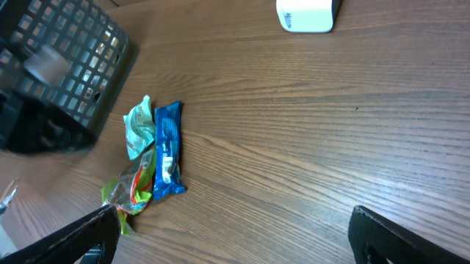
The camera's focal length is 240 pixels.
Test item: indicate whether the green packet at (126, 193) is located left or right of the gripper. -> I'm going with left.
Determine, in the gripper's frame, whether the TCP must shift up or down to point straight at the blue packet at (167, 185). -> You'd move down.
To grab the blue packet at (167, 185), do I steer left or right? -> Should be left.
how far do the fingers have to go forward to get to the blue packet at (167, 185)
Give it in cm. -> It's 25.8 centimeters.
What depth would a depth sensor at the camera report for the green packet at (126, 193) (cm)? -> That's 41.8 centimeters.
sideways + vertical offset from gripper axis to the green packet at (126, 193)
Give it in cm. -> You'd move 18.9 centimeters left and 20.3 centimeters down.
